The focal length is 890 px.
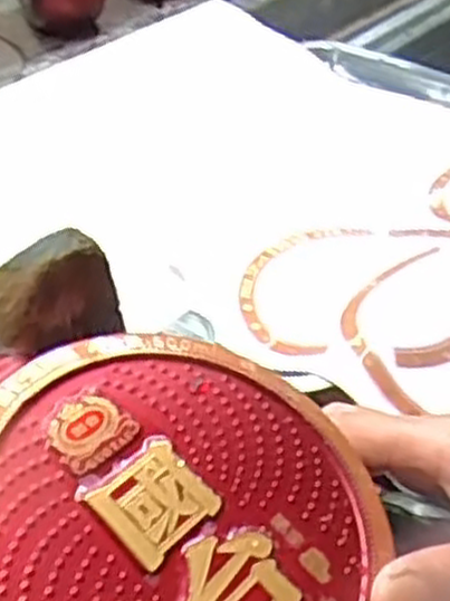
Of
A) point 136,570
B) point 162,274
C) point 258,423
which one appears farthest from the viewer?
point 162,274

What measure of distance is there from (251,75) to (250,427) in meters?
0.545

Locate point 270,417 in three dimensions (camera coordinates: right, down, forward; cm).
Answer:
(1.4, 3.6, 27.3)

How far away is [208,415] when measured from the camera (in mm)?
266

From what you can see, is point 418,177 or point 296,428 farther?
point 418,177

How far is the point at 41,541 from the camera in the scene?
0.227 m

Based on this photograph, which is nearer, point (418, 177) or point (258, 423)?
point (258, 423)

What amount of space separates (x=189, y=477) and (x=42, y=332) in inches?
3.21

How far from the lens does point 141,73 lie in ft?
2.509

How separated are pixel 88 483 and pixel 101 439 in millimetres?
14

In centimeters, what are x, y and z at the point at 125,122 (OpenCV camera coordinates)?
(-8.8, -15.8, 79.1)

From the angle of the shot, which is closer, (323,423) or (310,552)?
(310,552)

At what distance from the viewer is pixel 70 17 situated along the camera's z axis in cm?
73.8

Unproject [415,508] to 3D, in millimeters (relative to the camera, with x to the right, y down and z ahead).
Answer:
(62, 67, 290)

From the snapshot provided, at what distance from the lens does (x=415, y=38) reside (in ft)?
2.791

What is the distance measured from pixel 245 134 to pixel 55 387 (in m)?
0.563

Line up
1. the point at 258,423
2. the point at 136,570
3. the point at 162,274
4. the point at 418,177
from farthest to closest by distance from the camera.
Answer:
the point at 162,274 > the point at 418,177 > the point at 258,423 > the point at 136,570

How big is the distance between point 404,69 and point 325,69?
0.064 m

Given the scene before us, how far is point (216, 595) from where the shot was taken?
232 mm

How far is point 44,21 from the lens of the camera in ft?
2.438

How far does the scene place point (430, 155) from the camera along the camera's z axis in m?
0.713

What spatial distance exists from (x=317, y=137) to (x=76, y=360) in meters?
0.546

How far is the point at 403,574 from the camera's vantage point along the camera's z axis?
247mm
